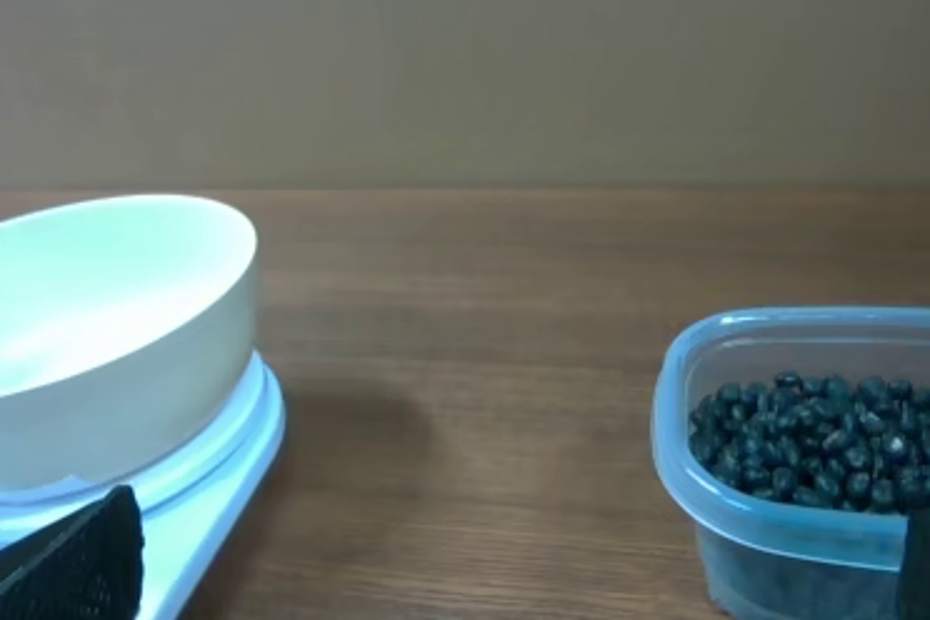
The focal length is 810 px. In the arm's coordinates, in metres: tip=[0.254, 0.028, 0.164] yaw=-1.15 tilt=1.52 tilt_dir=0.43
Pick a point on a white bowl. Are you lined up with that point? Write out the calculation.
White bowl: pixel (1, 411)
Going straight down, the gripper lands: below the picture
Gap right in the picture ≈ -0.180 m
Gap up in the picture ≈ 0.139 m
Picture right, in the arm's axes = (cos(yaw), sin(yaw)) = (cos(-1.15), sin(-1.15)) = (0.408, -0.913)
Picture up, in the arm's axes = (-sin(yaw), cos(yaw)) = (0.913, 0.408)
Move = gap right * picture right + gap up * picture up = -0.180 * (0.408, -0.913) + 0.139 * (0.913, 0.408) = (0.053, 0.221) m
Goal = tip + move = (0.254, 0.028) + (0.053, 0.221) = (0.307, 0.249) m
Length of the move = sqrt(0.053^2 + 0.221^2) = 0.227 m
Lined up (within 0.02 m)? 0.227 >= 0.02, so no
